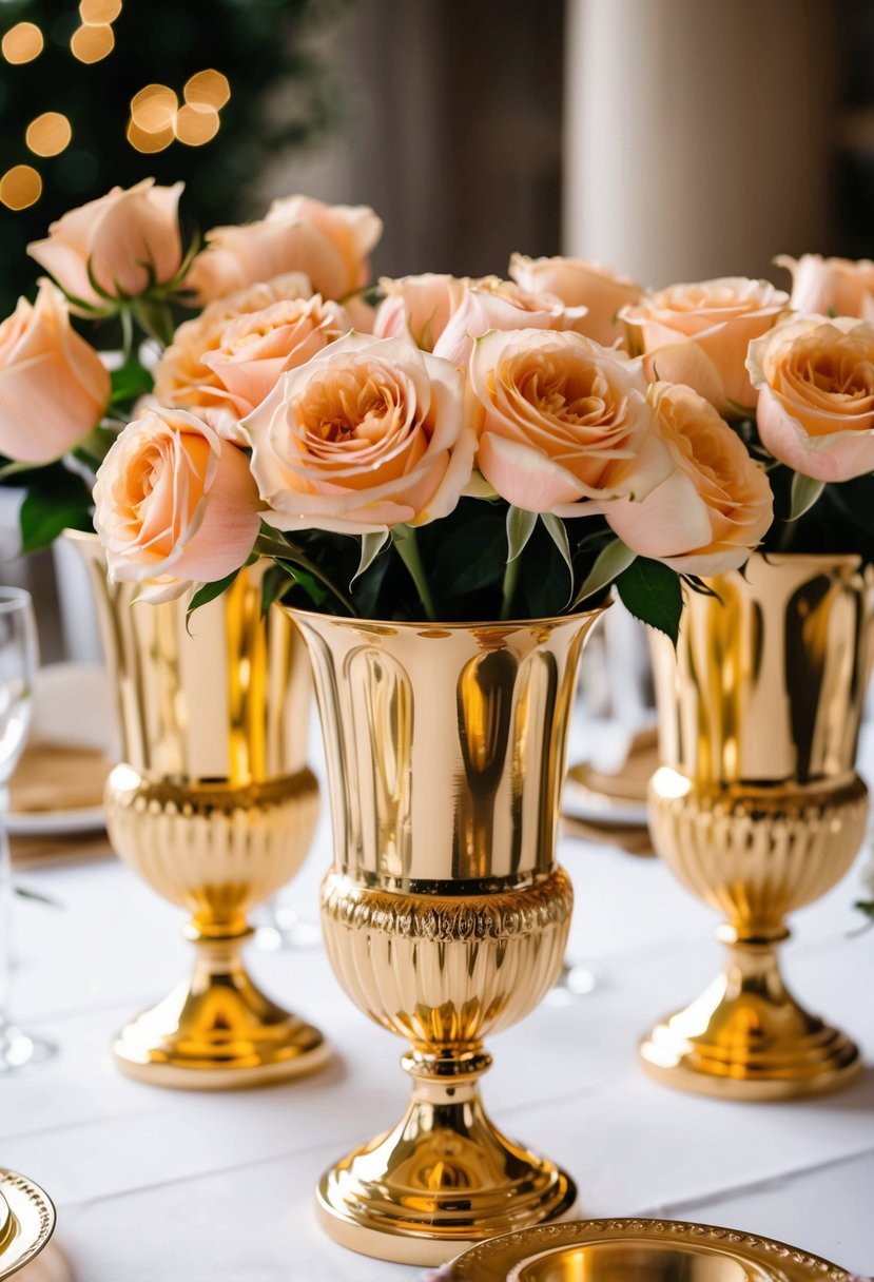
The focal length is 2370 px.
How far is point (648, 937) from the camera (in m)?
1.286
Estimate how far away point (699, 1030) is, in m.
1.119
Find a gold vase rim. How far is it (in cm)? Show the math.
Pixel: (449, 624)
Endpoints: (279, 604), (598, 617)
Apparent span = sqrt((598 - 279)^2 + (617 - 604)^2) = 319 px
Actual span ≈ 12.2 cm
Depth = focal length * actual span / apparent span = 2370 * 12.2 / 319 = 90.6 cm
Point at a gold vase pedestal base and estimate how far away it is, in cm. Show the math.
Pixel: (440, 1174)
Endpoints: (319, 1216), (522, 1146)
Apparent span = sqrt((522 - 319)^2 + (1216 - 1146)^2) = 215 px
Actual span ≈ 8.7 cm
Depth = focal length * actual span / apparent span = 2370 * 8.7 / 215 = 95.9 cm
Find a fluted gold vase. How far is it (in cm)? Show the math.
Pixel: (444, 904)
Endpoints: (433, 1263), (449, 627)
Apparent span = sqrt((449 - 433)^2 + (1263 - 627)^2) = 636 px
Actual span ≈ 25.5 cm
Depth = focal length * actual span / apparent span = 2370 * 25.5 / 636 = 95.0 cm
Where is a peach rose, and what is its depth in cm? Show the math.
Pixel: (362, 440)
Endpoints: (254, 470), (462, 411)
Apparent span = sqrt((462 - 254)^2 + (470 - 411)^2) = 216 px
Actual span ≈ 7.7 cm
Depth = focal length * actual span / apparent span = 2370 * 7.7 / 216 = 84.5 cm
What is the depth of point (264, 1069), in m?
1.104
